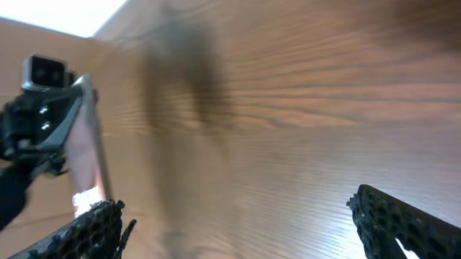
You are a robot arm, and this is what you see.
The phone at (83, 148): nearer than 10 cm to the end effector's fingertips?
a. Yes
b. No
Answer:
b.
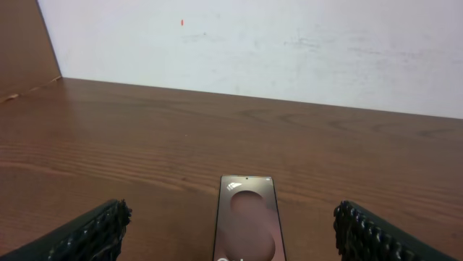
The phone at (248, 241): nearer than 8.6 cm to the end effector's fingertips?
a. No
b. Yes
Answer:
a.
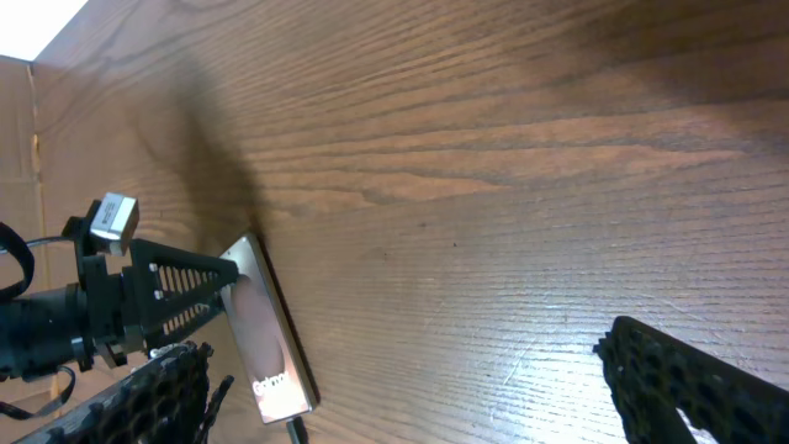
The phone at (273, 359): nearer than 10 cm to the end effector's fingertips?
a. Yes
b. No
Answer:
b.
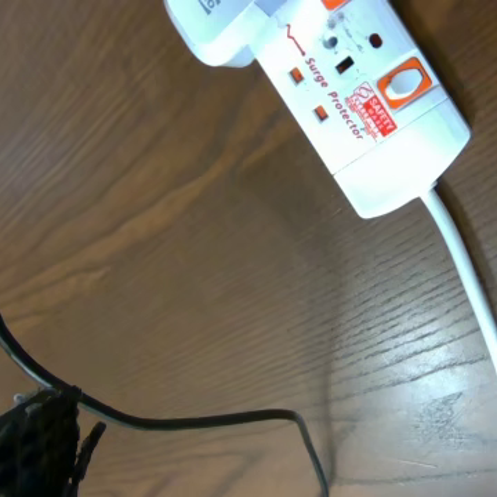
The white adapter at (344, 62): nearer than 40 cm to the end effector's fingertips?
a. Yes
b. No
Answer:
a.
